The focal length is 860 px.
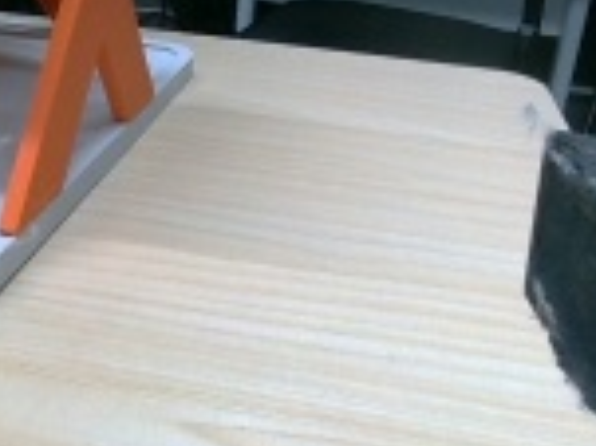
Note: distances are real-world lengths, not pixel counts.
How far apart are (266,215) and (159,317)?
81mm

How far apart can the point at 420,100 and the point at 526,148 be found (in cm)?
6.7

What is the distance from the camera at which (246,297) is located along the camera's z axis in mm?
282

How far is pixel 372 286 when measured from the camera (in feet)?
0.978

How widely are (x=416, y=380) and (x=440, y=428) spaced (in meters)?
0.019

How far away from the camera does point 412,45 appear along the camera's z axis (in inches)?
49.87

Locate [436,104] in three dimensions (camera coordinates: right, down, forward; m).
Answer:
(0.071, -0.063, 0.459)

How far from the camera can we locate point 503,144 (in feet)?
1.385

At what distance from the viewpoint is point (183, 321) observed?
0.266 metres

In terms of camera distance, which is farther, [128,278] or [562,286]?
[128,278]

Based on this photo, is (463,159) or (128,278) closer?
(128,278)

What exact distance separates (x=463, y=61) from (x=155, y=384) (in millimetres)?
1057

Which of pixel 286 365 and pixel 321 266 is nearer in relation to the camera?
pixel 286 365

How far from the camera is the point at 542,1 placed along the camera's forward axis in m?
1.036

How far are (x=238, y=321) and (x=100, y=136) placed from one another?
4.83 inches

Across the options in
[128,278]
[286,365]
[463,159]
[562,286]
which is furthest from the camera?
[463,159]

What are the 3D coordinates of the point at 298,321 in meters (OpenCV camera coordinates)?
(-0.001, 0.030, 0.274)

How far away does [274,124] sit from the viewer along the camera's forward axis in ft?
1.356

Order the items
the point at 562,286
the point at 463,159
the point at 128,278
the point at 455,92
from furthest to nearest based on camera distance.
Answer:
the point at 455,92 → the point at 463,159 → the point at 128,278 → the point at 562,286

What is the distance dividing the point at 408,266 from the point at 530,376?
6.1 cm

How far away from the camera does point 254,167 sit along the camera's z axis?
367 mm

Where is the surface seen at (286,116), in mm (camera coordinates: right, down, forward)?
(-7, -53, 422)

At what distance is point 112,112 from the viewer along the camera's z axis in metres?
0.361
